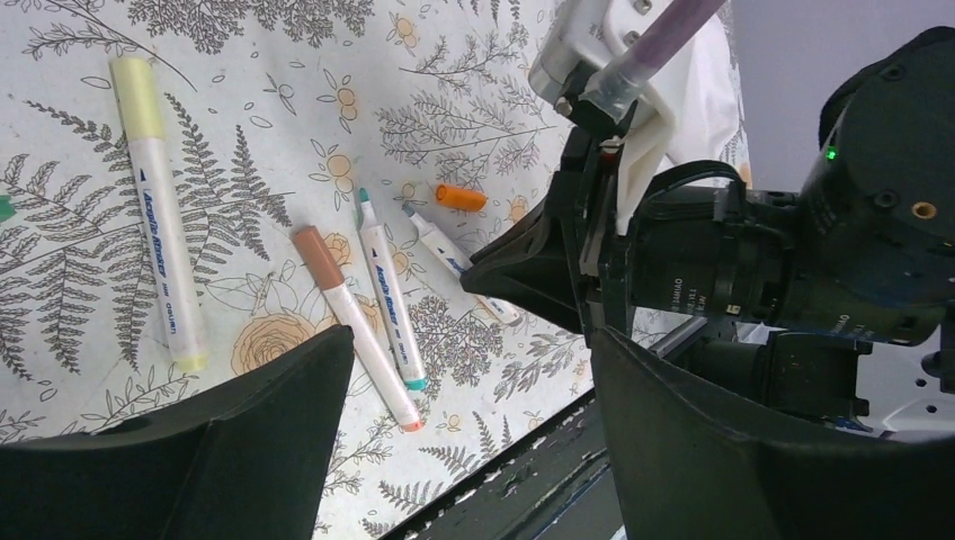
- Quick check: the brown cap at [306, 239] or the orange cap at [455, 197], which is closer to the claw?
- The brown cap.
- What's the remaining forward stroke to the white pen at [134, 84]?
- 0.092 m.
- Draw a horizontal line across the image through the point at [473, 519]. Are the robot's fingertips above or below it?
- Above.
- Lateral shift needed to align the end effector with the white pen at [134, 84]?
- 0.129 m to the left.
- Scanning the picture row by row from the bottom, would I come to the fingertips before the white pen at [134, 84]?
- Yes.
